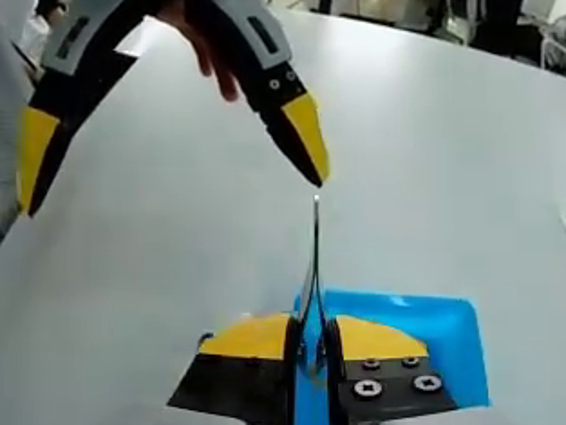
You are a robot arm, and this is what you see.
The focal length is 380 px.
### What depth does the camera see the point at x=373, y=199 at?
The depth is 368 millimetres.

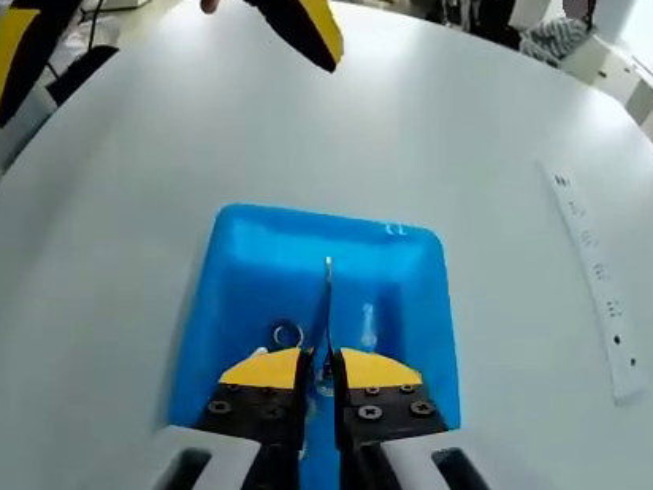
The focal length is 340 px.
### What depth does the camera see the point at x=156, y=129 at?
The depth is 271 millimetres.

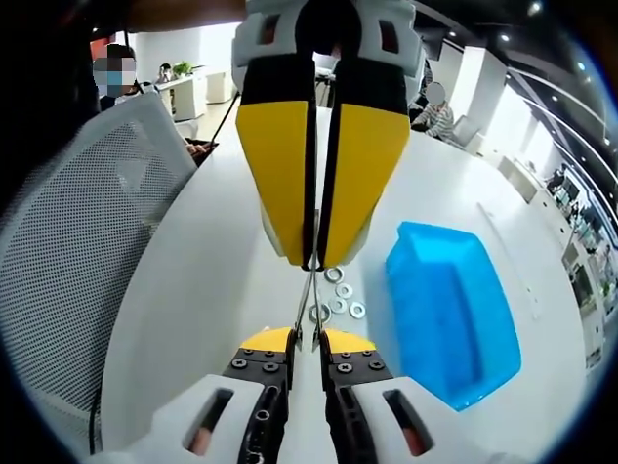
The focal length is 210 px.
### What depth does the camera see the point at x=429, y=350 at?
The depth is 106 millimetres.

